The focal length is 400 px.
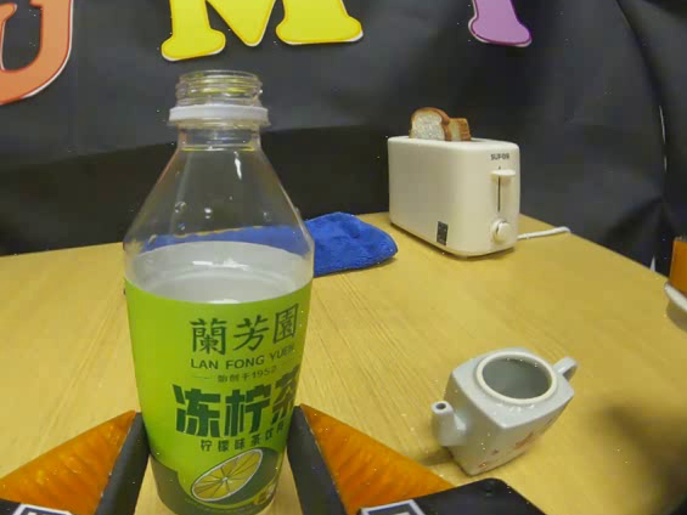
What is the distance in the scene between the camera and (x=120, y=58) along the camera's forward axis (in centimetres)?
47.4

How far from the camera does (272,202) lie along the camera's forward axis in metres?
0.104

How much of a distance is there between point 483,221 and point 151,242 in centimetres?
43.7

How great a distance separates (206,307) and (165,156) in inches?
21.90

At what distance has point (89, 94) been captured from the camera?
1.563 ft

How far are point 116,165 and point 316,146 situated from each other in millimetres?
331

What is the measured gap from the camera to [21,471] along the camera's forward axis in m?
0.067

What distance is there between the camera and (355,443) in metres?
0.118

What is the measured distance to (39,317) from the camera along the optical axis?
12.09 inches

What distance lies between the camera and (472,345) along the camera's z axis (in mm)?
304

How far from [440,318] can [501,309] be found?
71 mm

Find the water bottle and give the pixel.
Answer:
(218, 300)

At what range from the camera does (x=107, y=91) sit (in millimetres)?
485

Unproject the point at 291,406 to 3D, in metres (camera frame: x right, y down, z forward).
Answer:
(-0.015, 0.057, 0.122)

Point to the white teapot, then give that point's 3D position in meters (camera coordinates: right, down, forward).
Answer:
(506,409), at (0.081, 0.075, 0.156)

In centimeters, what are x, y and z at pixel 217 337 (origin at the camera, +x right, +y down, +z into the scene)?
(-3.1, 2.3, 9.3)

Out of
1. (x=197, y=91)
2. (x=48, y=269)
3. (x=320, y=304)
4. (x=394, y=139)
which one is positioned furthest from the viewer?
(x=394, y=139)

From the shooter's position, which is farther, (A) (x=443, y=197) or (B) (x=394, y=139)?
(B) (x=394, y=139)

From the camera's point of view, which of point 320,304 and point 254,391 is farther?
point 320,304
